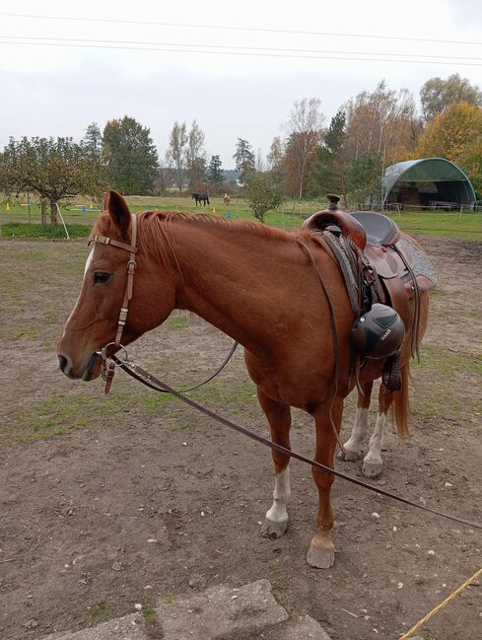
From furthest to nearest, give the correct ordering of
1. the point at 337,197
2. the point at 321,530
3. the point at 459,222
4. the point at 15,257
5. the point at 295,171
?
the point at 295,171 > the point at 459,222 > the point at 15,257 > the point at 337,197 > the point at 321,530

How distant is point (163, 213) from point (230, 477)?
2.20 meters

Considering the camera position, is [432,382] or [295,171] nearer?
[432,382]

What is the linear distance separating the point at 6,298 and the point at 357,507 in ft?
25.4

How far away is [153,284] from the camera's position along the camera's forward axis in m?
2.03

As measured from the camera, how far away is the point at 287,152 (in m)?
50.9

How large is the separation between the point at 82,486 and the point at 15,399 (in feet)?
5.92

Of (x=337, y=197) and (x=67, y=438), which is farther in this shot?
(x=67, y=438)

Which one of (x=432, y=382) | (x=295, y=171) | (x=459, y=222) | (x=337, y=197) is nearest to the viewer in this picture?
(x=337, y=197)

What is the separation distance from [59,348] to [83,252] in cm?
1326

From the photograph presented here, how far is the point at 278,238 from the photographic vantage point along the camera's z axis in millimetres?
2346

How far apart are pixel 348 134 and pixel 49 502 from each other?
47.8 m

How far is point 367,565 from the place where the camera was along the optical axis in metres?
2.67

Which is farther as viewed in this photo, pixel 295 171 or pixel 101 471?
pixel 295 171

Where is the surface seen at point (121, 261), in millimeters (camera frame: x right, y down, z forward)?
(-524, -256, 1983)

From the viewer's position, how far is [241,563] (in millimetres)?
2656

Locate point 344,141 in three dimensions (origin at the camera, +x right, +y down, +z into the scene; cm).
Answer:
(1002, -1727, 4366)

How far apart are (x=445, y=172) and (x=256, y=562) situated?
3874cm

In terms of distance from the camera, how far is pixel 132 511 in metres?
3.07

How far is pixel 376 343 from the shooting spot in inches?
94.0

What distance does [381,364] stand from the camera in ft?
9.86

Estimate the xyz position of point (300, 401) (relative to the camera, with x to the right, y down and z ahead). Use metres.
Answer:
(0.32, 0.44, 2.44)

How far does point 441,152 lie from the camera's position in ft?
137
